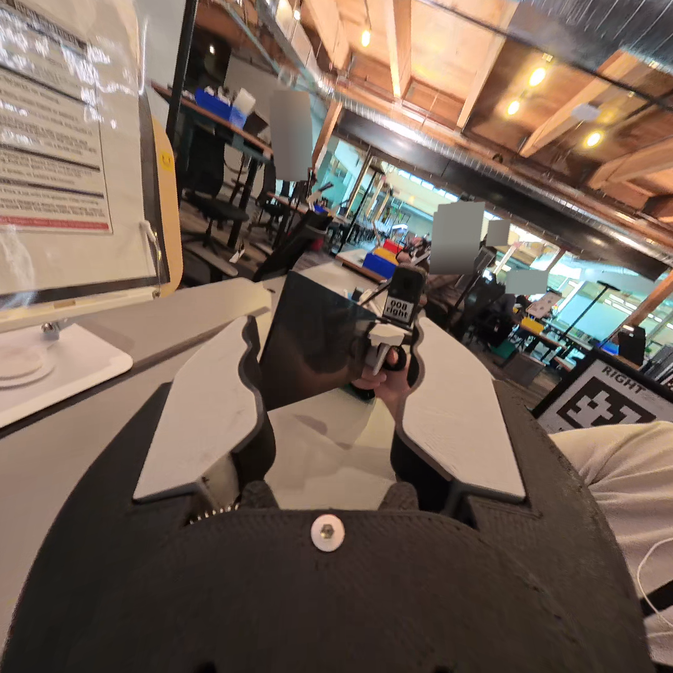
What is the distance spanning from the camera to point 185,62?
146.5 cm

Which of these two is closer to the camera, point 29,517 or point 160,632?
point 160,632

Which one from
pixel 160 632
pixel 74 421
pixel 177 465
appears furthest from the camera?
pixel 74 421

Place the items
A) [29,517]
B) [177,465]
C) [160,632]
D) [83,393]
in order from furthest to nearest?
[83,393] → [29,517] → [177,465] → [160,632]

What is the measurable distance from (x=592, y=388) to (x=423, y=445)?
3.347 ft

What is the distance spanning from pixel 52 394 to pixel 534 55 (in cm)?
522.8

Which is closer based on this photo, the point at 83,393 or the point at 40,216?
the point at 40,216

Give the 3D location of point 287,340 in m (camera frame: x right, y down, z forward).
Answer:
(-0.026, 0.002, 0.152)

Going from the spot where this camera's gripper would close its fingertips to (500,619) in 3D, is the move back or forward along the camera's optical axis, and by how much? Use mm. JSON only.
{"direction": "back", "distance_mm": 103}

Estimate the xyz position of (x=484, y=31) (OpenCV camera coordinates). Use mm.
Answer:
(1766, -3634, 3367)

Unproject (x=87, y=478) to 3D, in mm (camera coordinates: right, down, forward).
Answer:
(-54, 31, 61)

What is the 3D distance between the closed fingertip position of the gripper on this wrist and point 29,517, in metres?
0.33

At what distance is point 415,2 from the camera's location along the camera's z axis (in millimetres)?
3444

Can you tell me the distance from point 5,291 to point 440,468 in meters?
0.37

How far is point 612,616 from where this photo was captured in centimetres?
4.4

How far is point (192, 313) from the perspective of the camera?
0.64 m

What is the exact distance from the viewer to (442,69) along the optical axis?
441.8 cm

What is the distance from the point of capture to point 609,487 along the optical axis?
0.35 meters

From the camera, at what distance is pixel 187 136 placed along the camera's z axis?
2127 mm

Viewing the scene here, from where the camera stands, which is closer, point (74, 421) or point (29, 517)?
point (29, 517)

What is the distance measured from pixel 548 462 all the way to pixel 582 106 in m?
4.74

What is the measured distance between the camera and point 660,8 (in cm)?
150.3

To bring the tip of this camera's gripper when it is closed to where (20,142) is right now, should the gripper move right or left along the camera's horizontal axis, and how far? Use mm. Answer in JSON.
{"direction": "left", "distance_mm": 268}

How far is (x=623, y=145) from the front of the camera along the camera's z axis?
13.394 ft

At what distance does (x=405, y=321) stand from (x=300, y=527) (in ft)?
1.25

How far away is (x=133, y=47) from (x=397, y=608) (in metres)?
0.49

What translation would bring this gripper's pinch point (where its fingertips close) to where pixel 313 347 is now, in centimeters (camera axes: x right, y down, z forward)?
(-1.4, 1.5, 3.6)
